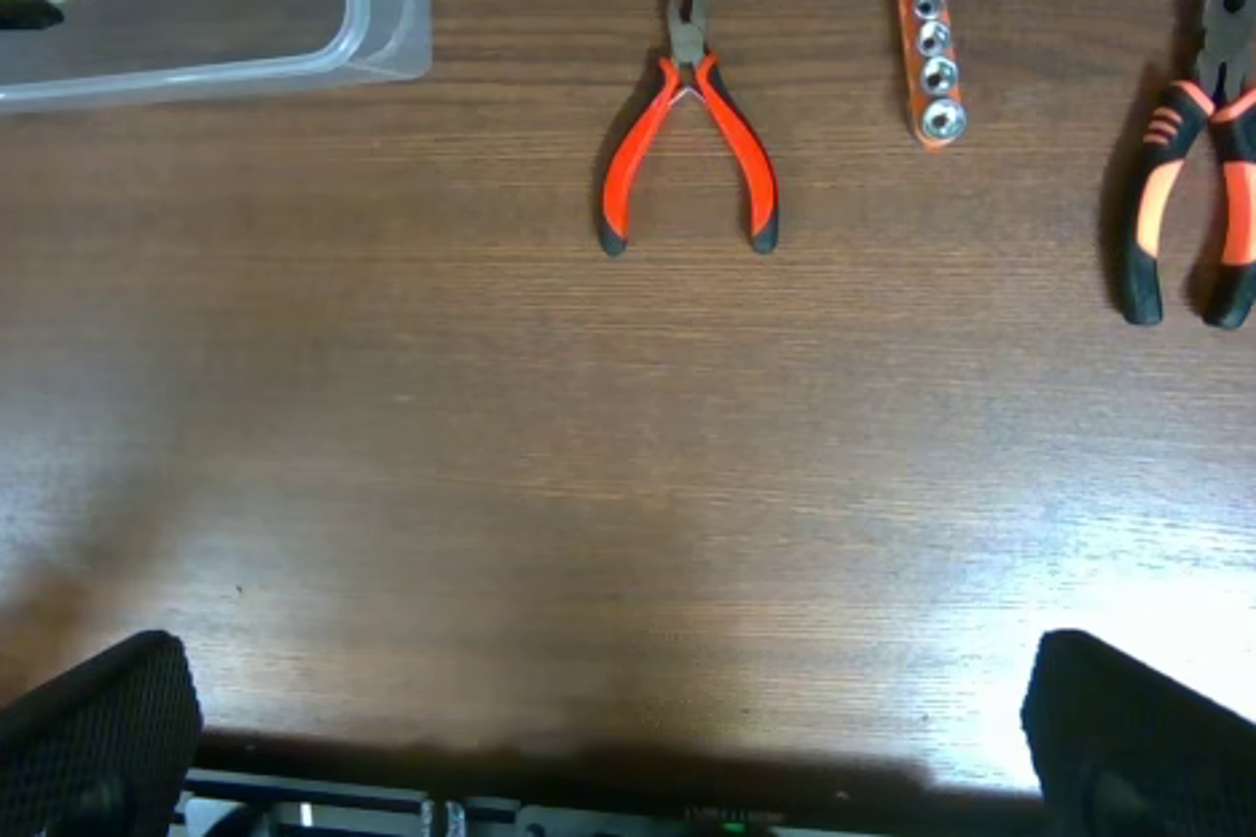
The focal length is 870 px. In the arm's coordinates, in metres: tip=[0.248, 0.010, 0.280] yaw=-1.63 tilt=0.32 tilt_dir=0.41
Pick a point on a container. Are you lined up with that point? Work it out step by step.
Container: pixel (280, 6)
Where the gripper would land: (702, 343)
Offset right in the image: about -0.191 m
Offset up in the image: about 0.147 m
Image right, in the arm's axes = (cos(yaw), sin(yaw)) = (cos(-1.63), sin(-1.63)) = (-0.059, -0.998)
Image up, in the arm's axes = (-sin(yaw), cos(yaw)) = (0.998, -0.059)
Move = offset right * image right + offset up * image up = -0.191 * (-0.059, -0.998) + 0.147 * (0.998, -0.059) = (0.158, 0.182) m
Goal = tip + move = (0.248, 0.010) + (0.158, 0.182) = (0.406, 0.192) m
Distance to move = sqrt(0.158^2 + 0.182^2) = 0.241 m
Lined up (within 0.02 m)? 0.241 >= 0.02, so no
